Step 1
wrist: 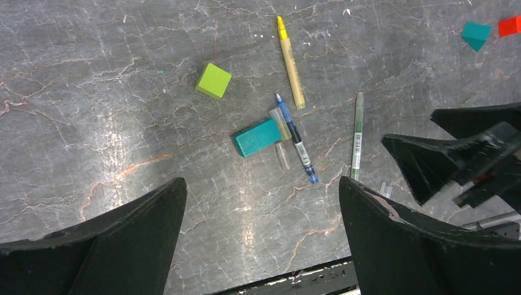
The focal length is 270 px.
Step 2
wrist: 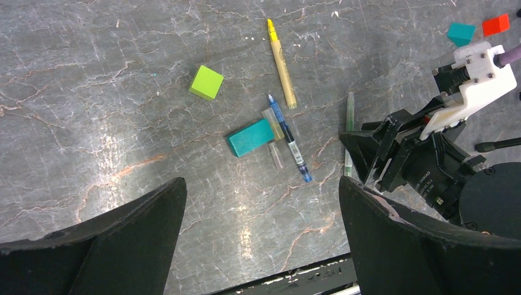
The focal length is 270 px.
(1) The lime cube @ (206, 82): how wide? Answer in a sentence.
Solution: The span of the lime cube @ (206, 82) from edge to edge is 26 mm.
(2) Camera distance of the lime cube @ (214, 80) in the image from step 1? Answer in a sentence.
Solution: The lime cube @ (214, 80) in the image from step 1 lies at roughly 256 mm from the camera.
